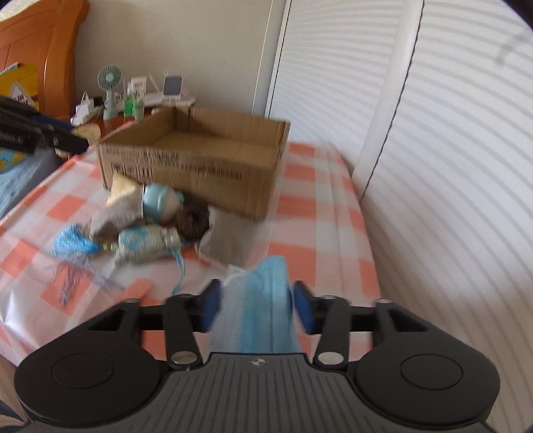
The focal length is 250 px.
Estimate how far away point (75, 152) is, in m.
0.171
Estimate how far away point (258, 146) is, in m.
0.487
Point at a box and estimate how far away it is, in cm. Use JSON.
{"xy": [189, 142], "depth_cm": 46.0}
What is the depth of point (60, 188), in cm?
32.0
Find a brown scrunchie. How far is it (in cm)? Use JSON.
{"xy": [193, 217], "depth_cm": 28.5}
